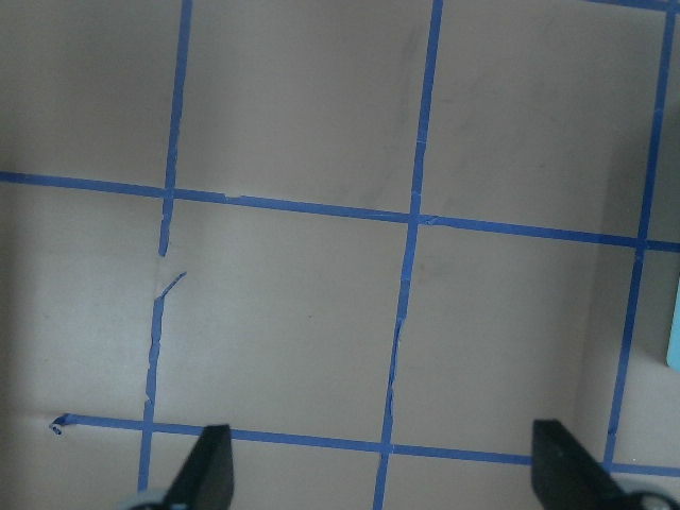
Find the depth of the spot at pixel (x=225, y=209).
49.3 cm

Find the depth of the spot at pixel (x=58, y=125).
48.2 cm

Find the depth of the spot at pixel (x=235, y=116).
48.7 cm

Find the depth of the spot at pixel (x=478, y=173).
49.9 cm

